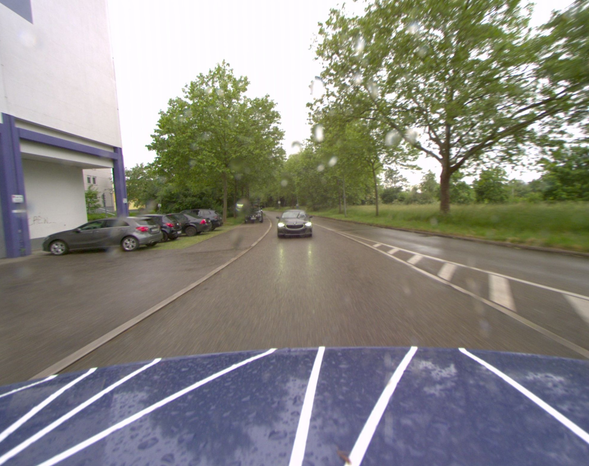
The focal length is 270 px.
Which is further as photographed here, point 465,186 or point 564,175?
point 465,186

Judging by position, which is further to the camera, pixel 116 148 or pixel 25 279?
pixel 116 148

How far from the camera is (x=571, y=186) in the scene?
2769cm

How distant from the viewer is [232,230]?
69.3 feet

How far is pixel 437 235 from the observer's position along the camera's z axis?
12526 mm

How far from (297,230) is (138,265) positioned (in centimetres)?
708

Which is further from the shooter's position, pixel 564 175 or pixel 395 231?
pixel 564 175

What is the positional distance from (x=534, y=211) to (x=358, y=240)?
26.7ft

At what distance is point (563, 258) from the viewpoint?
6.83 m

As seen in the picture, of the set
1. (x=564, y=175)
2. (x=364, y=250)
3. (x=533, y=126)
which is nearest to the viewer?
(x=364, y=250)

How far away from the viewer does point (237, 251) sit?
1121cm

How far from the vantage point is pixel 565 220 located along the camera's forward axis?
8.80 m

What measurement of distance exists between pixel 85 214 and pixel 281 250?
48.6 ft

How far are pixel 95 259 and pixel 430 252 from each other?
40.5 ft

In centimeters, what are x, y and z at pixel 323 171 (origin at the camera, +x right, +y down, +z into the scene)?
(376, -751, 3256)

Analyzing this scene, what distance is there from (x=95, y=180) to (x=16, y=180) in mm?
45161

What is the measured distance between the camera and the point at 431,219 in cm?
1635

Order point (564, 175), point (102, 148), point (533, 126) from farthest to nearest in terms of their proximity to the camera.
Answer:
point (564, 175) > point (102, 148) > point (533, 126)

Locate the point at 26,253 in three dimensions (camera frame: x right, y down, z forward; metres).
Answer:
(-10.93, 0.77, 12.72)

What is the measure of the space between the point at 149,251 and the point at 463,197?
169 ft

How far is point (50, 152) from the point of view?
14.2 meters

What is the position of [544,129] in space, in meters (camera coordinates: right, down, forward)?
(15.08, -6.17, 14.45)

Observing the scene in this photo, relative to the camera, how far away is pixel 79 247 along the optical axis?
1208 cm
